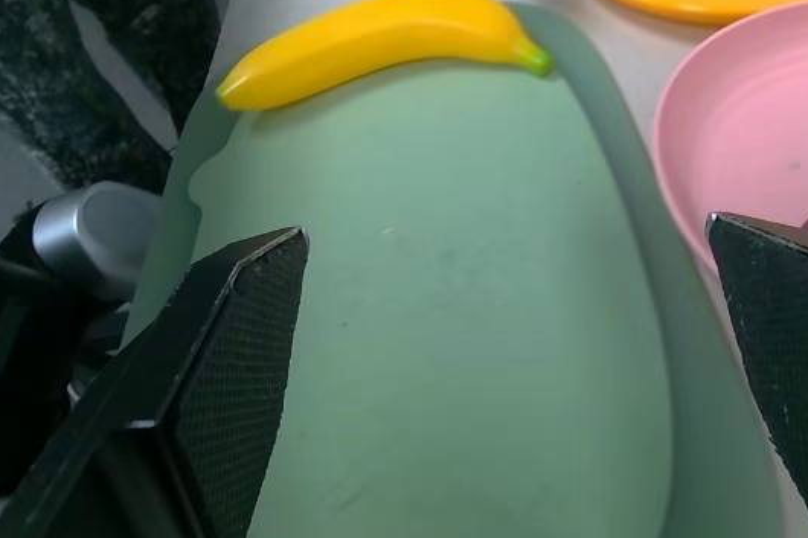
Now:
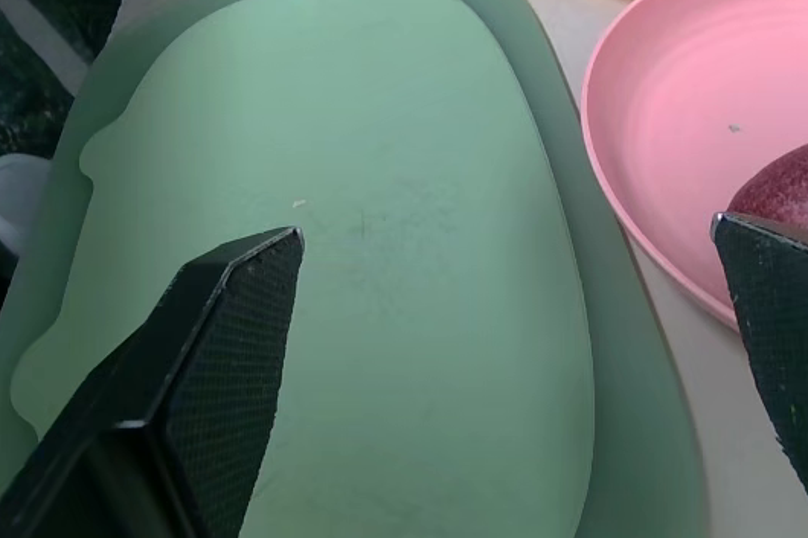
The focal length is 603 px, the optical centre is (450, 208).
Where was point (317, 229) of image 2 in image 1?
[405, 253]
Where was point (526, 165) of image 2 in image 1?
[599, 197]
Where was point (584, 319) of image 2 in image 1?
[659, 341]
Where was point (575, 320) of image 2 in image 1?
[651, 342]
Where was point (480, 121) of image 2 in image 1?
[554, 156]
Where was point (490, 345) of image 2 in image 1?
[570, 363]
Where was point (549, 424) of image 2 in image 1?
[629, 437]
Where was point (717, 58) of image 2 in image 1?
[778, 99]
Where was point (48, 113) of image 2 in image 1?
[123, 144]
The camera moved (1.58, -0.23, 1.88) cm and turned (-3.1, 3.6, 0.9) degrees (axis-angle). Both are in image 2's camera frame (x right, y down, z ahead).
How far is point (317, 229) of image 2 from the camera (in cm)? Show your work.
Same point in image 1: (405, 253)
Lens distortion: small
With the camera's turn undone = (405, 253) rotated by (3.1, -3.6, -0.9) degrees = (367, 221)
Shift in x = 367 - 317 = 50 px
Pixels from centre = 367 - 450 = -83 px
Depth = (focal length × move right - pixels from centre × move ahead) / shift = (603 × 1.58 - (-83) × 1.88) / 50 = (952.74 - (-156.04)) / 50 = 1108.78 / 50 = 22.2 cm
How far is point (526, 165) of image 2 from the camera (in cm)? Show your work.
Same point in image 1: (599, 197)
Lens distortion: small
With the camera's turn undone = (599, 197) rotated by (3.1, -3.6, -0.9) degrees = (559, 163)
Shift in x = 559 - 526 = 33 px
Pixels from centre = 559 - 450 = 109 px
Depth = (focal length × move right - pixels from centre × move ahead) / shift = (603 × 1.58 - 109 × 1.88) / 33 = (952.74 - 204.92) / 33 = 747.82 / 33 = 22.7 cm
